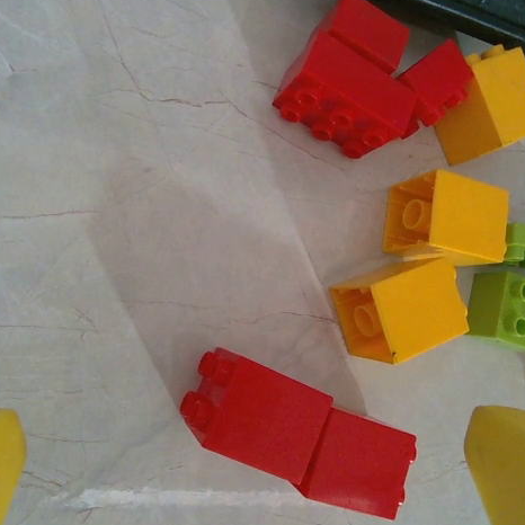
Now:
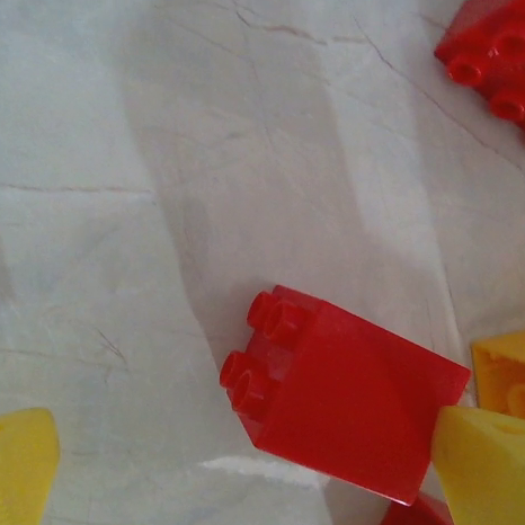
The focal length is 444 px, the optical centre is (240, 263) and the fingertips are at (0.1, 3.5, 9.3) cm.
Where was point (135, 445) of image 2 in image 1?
[107, 381]
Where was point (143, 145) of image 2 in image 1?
[90, 182]
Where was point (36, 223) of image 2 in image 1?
[25, 239]
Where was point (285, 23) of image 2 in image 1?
[172, 96]
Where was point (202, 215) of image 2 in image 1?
[134, 222]
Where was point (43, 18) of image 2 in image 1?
[15, 111]
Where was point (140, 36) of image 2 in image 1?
[79, 115]
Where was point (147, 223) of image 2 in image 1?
[97, 232]
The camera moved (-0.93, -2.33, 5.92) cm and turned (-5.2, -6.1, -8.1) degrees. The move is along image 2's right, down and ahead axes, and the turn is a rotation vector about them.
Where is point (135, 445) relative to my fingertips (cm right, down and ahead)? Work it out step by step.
Same point in image 1: (107, 381)
Lens distortion: small
With the camera's turn undone = (107, 381) rotated by (5.2, 6.1, 8.1) degrees = (147, 321)
Disparity in y = 321 - 445 = -124 px
Pixels from centre = 321 - 263 = 58 px
Depth = (focal length * move down - pixels from centre * move ahead) / disparity = (444 * (-2.33) - 58 * 5.92) / (-124) = (-1034.52 - 343.36) / (-124) = -1377.88 / (-124) = 11.1 cm
Right of the camera = (x - centre x) * depth / focal length = (135 - 240) * 11.1 / 444 = -2.6 cm
Down from the camera = (y - centre y) * depth / focal length = (445 - 263) * 11.1 / 444 = 4.5 cm
From the fingertips = (right, down, depth) - fingertips = (-2.6, 4.5, 11.1) - (0.1, 3.5, 9.3) = (-2.7, 1.0, 1.8) cm
Would closing now pinch that exact spot? maybe
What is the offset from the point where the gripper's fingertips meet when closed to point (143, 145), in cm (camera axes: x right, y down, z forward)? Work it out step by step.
Same point in image 1: (90, 182)
Lens distortion: small
With the camera's turn undone = (90, 182) rotated by (5.2, 6.1, 8.1) degrees = (154, 125)
Disparity in y = 125 - 145 = -20 px
Pixels from centre = 125 - 263 = -138 px
Depth = (focal length * move down - pixels from centre * move ahead) / disparity = (444 * (-2.33) - (-138) * 5.92) / (-20) = (-1034.52 - (-816.96)) / (-20) = -217.56 / (-20) = 10.9 cm
Right of the camera = (x - centre x) * depth / focal length = (143 - 240) * 10.9 / 444 = -2.4 cm
Down from the camera = (y - centre y) * depth / focal length = (145 - 263) * 10.9 / 444 = -2.9 cm
From the fingertips = (right, down, depth) - fingertips = (-2.4, -2.9, 10.9) - (0.1, 3.5, 9.3) = (-2.5, -6.4, 1.6) cm
Would closing now pinch that exact spot? no
